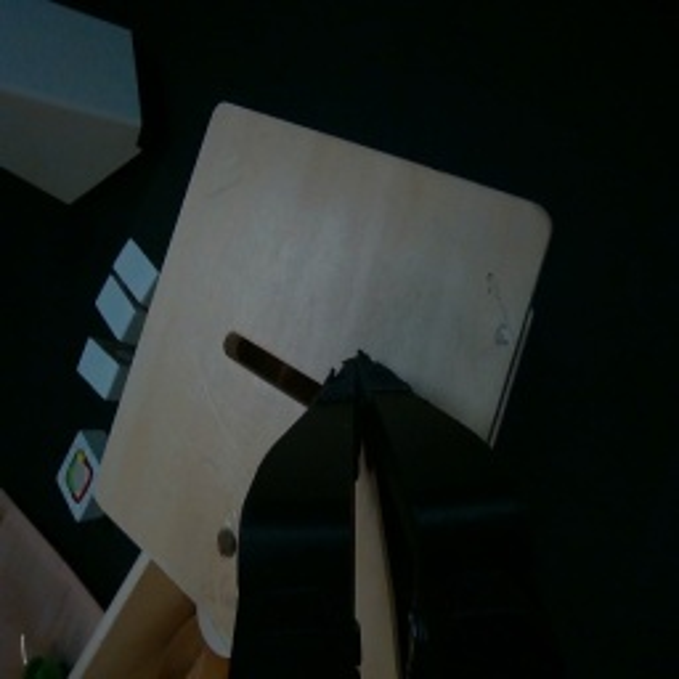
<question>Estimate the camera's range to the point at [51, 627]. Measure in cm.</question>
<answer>Roughly 31.7 centimetres from the viewpoint.</answer>
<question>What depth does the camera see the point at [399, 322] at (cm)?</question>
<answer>The camera is 13.8 centimetres from the point at [399, 322].</answer>
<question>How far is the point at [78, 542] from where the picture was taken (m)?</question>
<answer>The point at [78, 542] sits about 0.325 metres away.</answer>
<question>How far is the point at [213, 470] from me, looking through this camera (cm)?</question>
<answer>The point at [213, 470] sits about 15.5 centimetres away.</answer>
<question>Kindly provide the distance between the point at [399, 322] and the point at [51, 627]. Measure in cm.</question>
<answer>Roughly 34.6 centimetres.</answer>
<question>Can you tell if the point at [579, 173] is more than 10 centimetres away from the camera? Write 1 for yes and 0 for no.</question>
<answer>1</answer>
